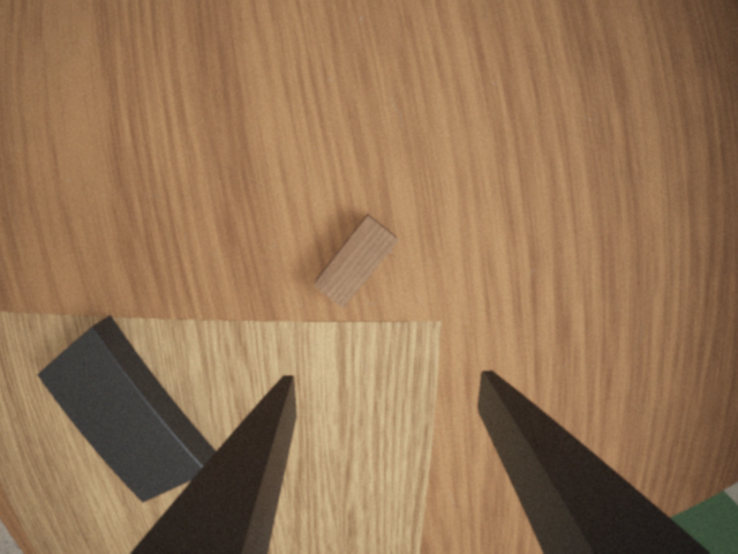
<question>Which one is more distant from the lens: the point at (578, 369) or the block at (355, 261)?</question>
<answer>Probably the point at (578, 369).</answer>
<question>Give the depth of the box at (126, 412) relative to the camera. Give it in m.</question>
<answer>Roughly 0.265 m.</answer>
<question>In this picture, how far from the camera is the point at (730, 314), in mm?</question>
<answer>Approximately 293 mm.</answer>
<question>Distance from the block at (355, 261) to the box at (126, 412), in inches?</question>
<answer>It's about 7.7 in.</answer>
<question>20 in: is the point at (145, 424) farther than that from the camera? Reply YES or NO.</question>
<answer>NO.</answer>
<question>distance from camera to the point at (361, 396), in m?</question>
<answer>0.295 m or so.</answer>
